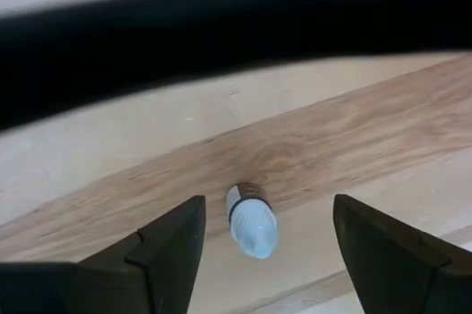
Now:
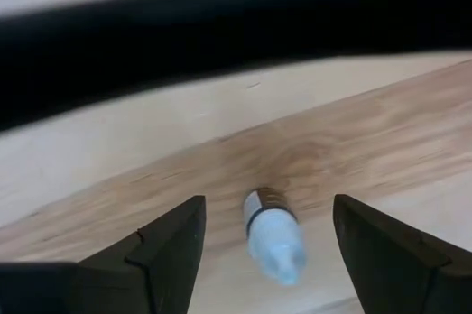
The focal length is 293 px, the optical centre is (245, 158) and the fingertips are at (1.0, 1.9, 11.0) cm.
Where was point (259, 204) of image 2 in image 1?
[239, 196]
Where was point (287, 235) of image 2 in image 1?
[263, 221]
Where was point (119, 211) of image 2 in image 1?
[115, 206]
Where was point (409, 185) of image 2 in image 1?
[369, 178]
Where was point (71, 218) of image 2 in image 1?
[70, 214]
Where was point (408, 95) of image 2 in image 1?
[364, 101]
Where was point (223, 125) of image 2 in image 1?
[207, 128]
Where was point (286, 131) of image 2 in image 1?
[262, 132]
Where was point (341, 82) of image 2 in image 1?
[308, 90]
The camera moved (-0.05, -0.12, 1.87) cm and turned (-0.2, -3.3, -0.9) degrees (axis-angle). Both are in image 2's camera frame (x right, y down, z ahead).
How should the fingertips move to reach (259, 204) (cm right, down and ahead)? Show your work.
Match in image 1: (239, 196)
Lens distortion: small
Without the rotation = (239, 196) rotated by (0.2, 3.3, 0.9) degrees = (255, 195)
Parallax in y = 195 - 204 = -9 px, too small to triangulate
Depth ≈ 11.5 cm
Right of the camera = (x - centre x) * depth / focal length = (259 - 245) * 11.5 / 293 = 0.5 cm
Down from the camera = (y - centre y) * depth / focal length = (204 - 158) * 11.5 / 293 = 1.8 cm
Offset = (right, down, depth) - fingertips = (0.5, 1.8, 11.5) - (1.0, 1.9, 11.0) = (-0.5, -0.1, 0.5) cm
If I closed now, would that point be between the fingertips? maybe
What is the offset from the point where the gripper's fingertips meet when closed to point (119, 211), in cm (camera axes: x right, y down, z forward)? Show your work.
Match in image 1: (115, 206)
Lens distortion: small
Without the rotation = (115, 206) rotated by (0.2, 3.3, 0.9) degrees = (134, 202)
Parallax in x = 134 - 119 = 15 px
Pixels from centre = 134 - 245 = -111 px
Depth = (focal length * move right - pixels from centre * move ahead) / parallax = (293 * (-0.05) - (-111) * 1.87) / 15 = (-14.65 - (-207.57)) / 15 = 192.92 / 15 = 12.9 cm
Right of the camera = (x - centre x) * depth / focal length = (119 - 245) * 12.9 / 293 = -5.5 cm
Down from the camera = (y - centre y) * depth / focal length = (211 - 158) * 12.9 / 293 = 2.3 cm
Offset = (right, down, depth) - fingertips = (-5.5, 2.3, 12.9) - (1.0, 1.9, 11.0) = (-6.5, 0.4, 1.9) cm
If I closed now, would that point be between the fingertips? no
